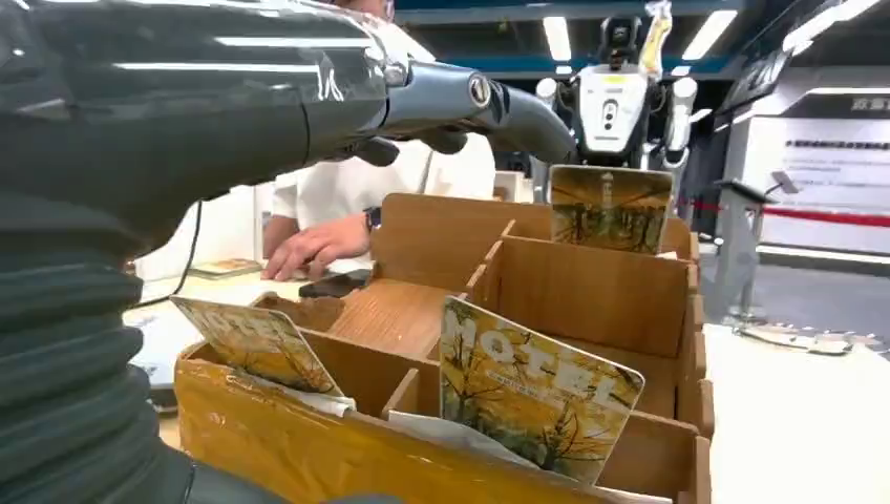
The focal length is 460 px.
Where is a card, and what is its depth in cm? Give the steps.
Pixel: (610, 202)
Endpoints: (551, 203), (666, 214)
Apparent size = √((666 - 551)² + (214 - 203)²) = 116 px
Actual size ≈ 5.3 cm
Distance from the camera = focal length × actual size / apparent size = 460 × 5.3 / 116 = 21.0 cm
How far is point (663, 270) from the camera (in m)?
0.223
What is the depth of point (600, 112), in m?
1.910
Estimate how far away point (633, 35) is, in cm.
195.1
